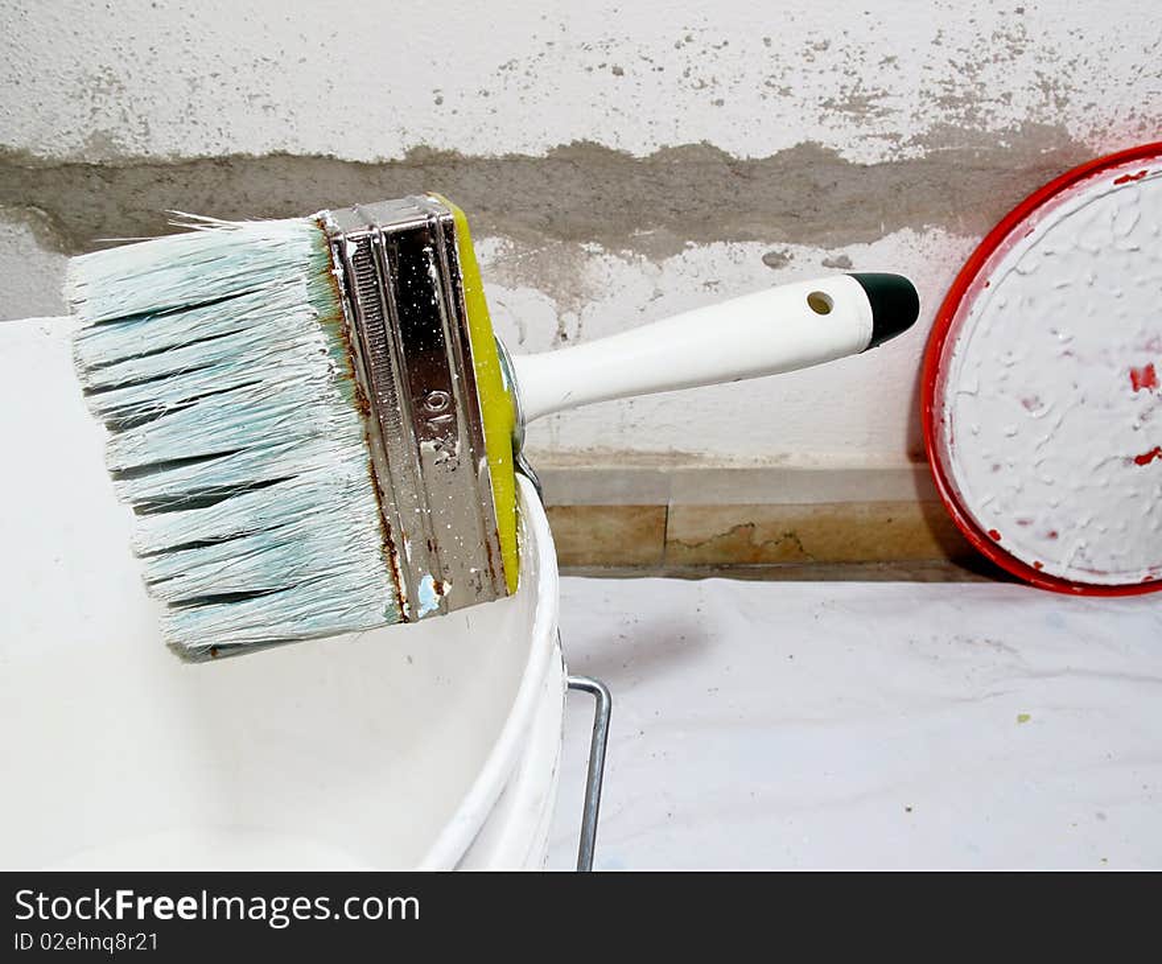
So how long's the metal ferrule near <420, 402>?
4.4 inches
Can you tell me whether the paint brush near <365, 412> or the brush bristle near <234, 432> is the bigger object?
the paint brush
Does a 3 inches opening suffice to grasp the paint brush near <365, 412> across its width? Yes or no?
no
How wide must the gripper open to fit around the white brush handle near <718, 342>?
0.9 inches
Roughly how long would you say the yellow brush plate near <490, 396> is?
4.4 inches
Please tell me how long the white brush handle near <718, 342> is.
4.9 inches
